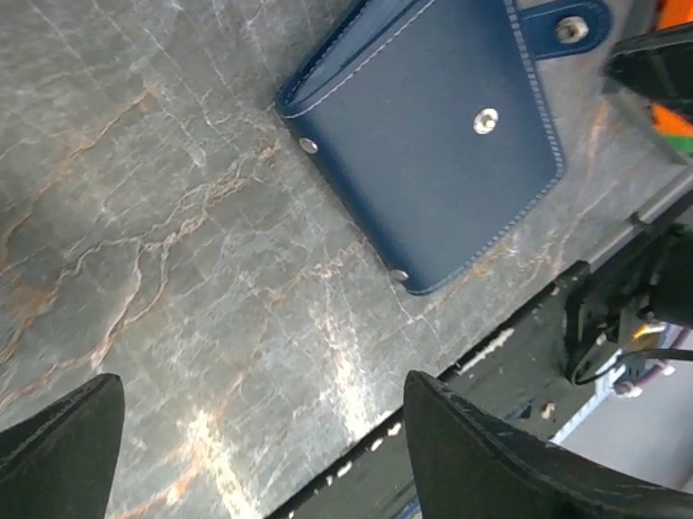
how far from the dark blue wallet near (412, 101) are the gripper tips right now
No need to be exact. The fingertips are 4 inches from the dark blue wallet near (412, 101).
